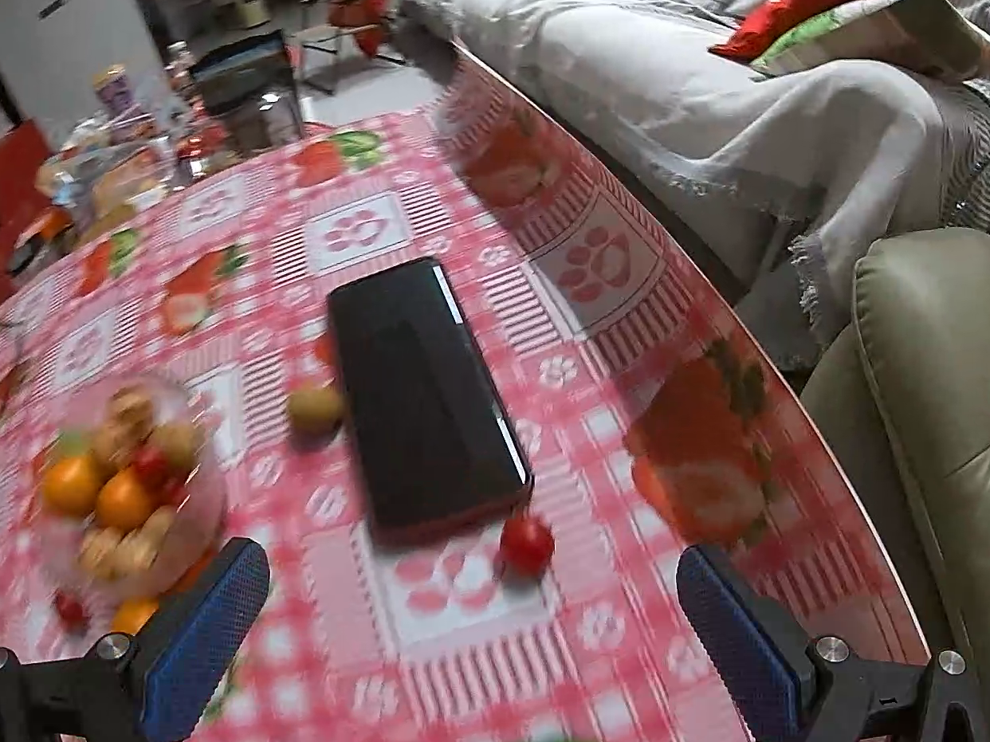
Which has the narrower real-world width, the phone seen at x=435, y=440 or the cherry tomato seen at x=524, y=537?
cherry tomato
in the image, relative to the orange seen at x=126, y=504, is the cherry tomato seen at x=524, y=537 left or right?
right
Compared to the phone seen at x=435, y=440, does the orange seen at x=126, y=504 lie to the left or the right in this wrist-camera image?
left
